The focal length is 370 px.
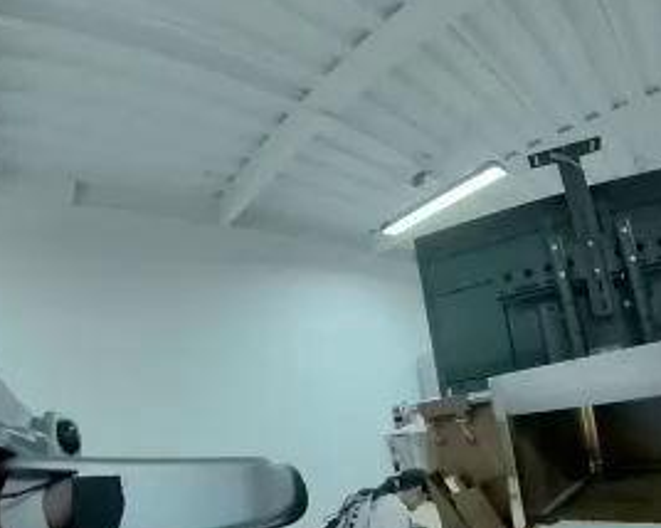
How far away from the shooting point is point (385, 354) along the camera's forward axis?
355.7cm

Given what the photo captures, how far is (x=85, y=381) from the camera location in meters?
2.159

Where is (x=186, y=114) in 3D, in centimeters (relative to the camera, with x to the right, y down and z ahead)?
(-89.2, -92.9, 234.9)

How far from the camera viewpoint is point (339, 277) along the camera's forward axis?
142.18 inches

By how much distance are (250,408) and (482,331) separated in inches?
79.27

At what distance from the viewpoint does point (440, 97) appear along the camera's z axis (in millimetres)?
2423

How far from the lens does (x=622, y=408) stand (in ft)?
2.365

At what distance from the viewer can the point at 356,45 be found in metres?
2.061

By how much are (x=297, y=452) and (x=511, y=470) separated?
244.7cm

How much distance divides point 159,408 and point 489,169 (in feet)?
8.874

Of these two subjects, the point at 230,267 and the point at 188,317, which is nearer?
the point at 188,317

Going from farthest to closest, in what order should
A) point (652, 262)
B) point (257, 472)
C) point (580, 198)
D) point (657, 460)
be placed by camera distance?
point (580, 198), point (652, 262), point (657, 460), point (257, 472)

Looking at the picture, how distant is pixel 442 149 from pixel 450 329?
80.51 inches

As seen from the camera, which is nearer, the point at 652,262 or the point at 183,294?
the point at 652,262

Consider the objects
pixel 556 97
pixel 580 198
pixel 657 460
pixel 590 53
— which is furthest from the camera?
pixel 556 97

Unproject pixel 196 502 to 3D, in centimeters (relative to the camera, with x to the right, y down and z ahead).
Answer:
(-4.9, 7.6, 10.9)

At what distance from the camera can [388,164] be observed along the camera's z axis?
119.58 inches

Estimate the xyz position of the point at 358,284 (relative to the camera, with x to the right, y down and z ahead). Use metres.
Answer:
(0.273, 0.201, 3.712)

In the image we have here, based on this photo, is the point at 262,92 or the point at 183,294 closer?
the point at 262,92

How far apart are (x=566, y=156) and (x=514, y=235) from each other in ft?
1.046

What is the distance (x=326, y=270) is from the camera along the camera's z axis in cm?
357.0

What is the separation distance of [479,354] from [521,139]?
2.358 metres

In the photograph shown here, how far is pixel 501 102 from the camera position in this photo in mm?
2459
